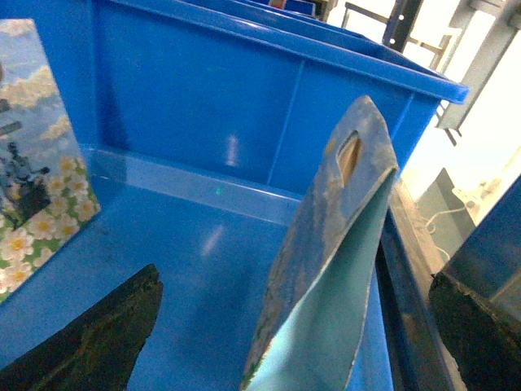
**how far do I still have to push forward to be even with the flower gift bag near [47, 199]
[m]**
about 0.134 meters

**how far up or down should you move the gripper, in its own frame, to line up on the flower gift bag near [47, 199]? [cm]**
down: 5.0 centimeters

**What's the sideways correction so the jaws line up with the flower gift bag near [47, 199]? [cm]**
left: 17.7 centimeters

